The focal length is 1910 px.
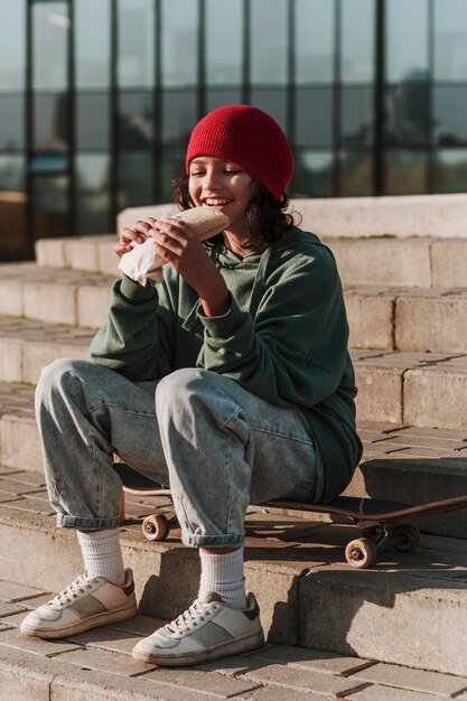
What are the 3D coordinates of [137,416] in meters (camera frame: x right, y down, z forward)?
(-0.28, 0.19, 5.56)

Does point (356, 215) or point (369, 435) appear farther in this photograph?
point (356, 215)

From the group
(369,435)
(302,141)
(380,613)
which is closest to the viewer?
(380,613)

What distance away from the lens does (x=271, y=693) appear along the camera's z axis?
4.86 meters

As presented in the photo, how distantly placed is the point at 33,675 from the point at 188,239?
4.20 feet

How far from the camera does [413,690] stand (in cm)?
487

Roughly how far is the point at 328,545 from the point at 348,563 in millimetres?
366

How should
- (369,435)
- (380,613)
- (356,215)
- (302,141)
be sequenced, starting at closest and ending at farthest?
(380,613) < (369,435) < (356,215) < (302,141)

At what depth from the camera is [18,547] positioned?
6631 mm

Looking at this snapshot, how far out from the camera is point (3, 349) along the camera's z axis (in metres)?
10.2

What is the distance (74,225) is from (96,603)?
3171 centimetres

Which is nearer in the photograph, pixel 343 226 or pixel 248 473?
pixel 248 473

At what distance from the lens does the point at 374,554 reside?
5484 mm

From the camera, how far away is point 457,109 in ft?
106

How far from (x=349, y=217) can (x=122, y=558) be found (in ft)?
19.2

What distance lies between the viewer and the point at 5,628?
19.1 feet

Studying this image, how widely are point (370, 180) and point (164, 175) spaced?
13.9 feet

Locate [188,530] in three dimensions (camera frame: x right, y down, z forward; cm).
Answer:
(-12, 49, 518)

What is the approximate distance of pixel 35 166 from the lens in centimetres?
3794

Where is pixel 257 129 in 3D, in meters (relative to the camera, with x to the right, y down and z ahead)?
(0.07, -0.67, 5.76)

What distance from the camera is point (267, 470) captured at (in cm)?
550

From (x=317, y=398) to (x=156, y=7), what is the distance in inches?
1179

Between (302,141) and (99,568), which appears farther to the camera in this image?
(302,141)
